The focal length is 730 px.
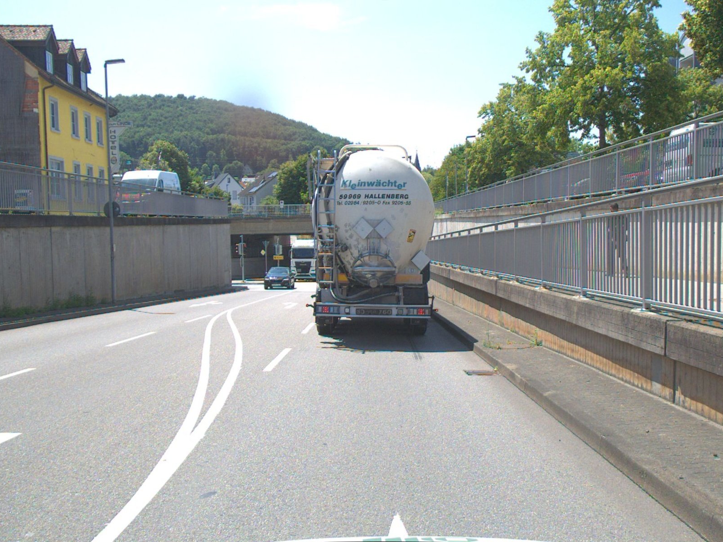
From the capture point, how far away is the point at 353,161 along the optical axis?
47.2ft

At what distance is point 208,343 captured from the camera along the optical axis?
14.4m

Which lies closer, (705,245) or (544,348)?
(705,245)

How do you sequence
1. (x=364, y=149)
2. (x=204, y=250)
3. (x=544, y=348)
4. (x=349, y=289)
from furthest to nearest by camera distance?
(x=204, y=250) → (x=349, y=289) → (x=364, y=149) → (x=544, y=348)

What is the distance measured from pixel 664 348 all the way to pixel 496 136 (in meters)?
39.7

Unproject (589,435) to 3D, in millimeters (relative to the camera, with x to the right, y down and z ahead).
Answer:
(2038, 1404, 6487)

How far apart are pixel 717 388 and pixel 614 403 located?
116 cm

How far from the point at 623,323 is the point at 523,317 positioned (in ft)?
20.0

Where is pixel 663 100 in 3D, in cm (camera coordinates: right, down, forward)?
(1173, -631, 2805)

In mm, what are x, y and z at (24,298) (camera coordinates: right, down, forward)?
(-9275, 727, 20376)

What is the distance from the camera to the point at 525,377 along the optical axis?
30.9ft

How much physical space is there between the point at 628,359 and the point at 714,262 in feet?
7.68

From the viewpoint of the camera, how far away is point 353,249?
46.5 feet

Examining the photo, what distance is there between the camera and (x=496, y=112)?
1820 inches

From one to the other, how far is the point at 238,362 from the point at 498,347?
4.45 m

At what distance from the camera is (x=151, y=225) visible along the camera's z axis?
3197cm

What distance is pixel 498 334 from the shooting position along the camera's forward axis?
14.8 metres

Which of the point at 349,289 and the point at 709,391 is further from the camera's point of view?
the point at 349,289

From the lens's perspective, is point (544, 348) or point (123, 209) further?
point (123, 209)

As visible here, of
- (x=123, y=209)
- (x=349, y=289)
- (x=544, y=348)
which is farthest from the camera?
(x=123, y=209)

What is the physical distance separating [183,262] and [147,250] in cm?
625

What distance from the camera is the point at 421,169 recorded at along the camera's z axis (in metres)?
14.5

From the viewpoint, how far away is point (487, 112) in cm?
4507
